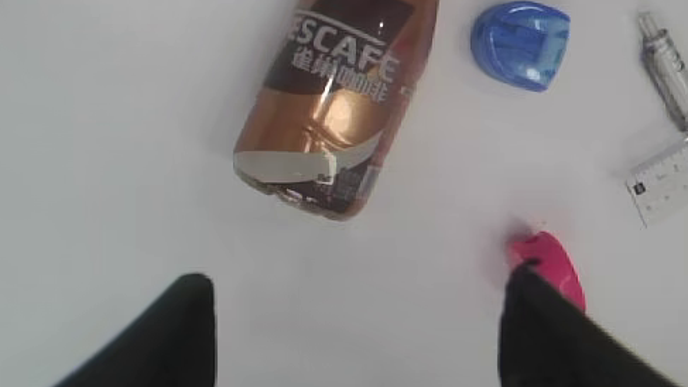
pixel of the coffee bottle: (353, 64)
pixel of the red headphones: not visible
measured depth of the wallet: not in view
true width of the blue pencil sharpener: 4.2 cm
